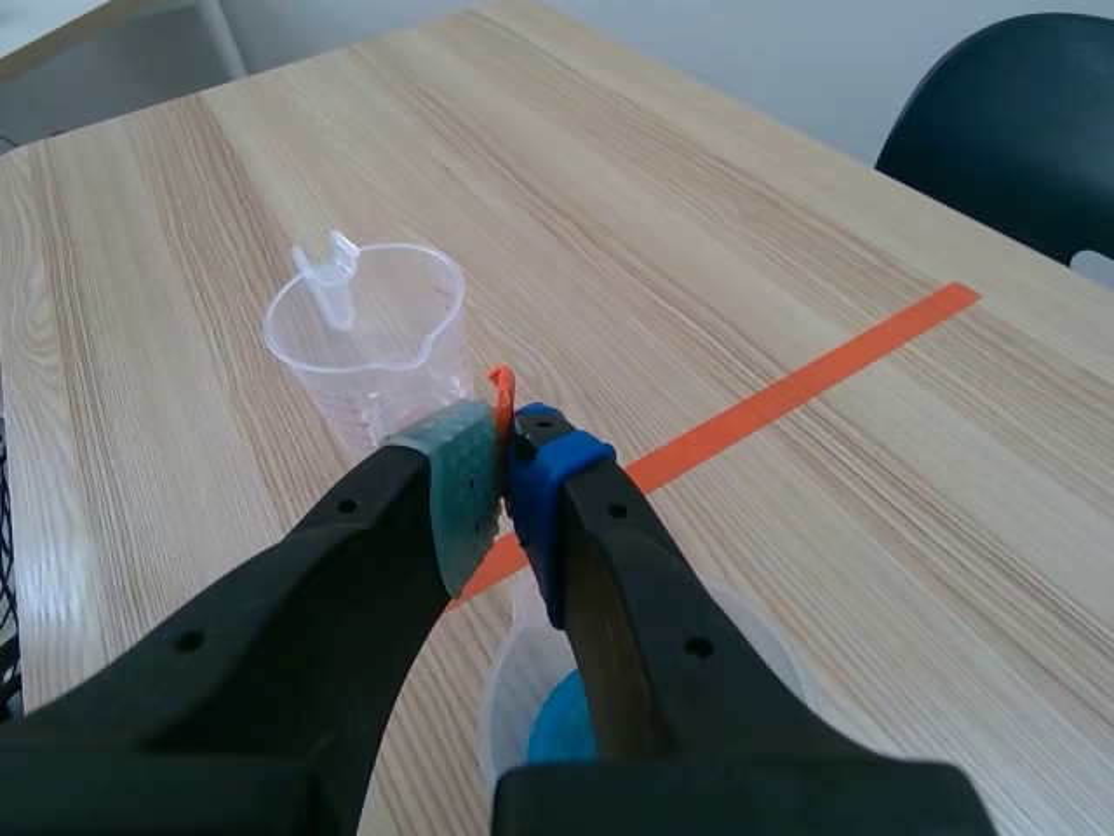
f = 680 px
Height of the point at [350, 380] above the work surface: 0.081 m
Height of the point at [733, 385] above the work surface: 0.000 m
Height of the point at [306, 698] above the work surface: 0.210 m
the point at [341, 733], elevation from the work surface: 0.199 m
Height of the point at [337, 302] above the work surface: 0.066 m
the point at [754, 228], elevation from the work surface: 0.000 m
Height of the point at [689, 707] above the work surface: 0.223 m
